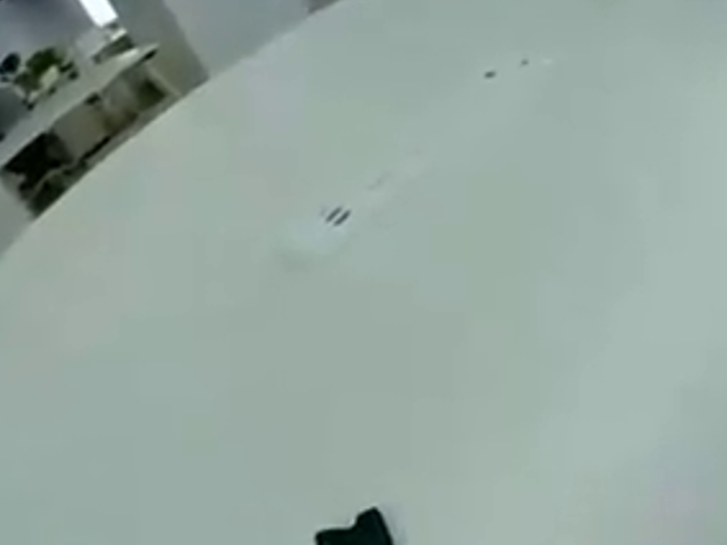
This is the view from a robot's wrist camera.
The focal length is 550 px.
Tell me how far into the scene the white table at (566, 304) sits, measured from the camera.
A: 24.0 cm
B: 17.0 cm

A

How far does the camera sit from the surface at (450, 417)?
A: 21.9 cm
B: 43.0 cm

A

What distance is the surface at (268, 209) from the camera at?
A: 41.5 cm
B: 21.3 cm

A

Taking 300 cm as the threshold, is the surface at (8, 147) beyond it from the camera?
A: No
B: Yes

A

Which one is closer up, the surface at (630, 412) or the surface at (263, 19)?
A: the surface at (263, 19)
B: the surface at (630, 412)

B

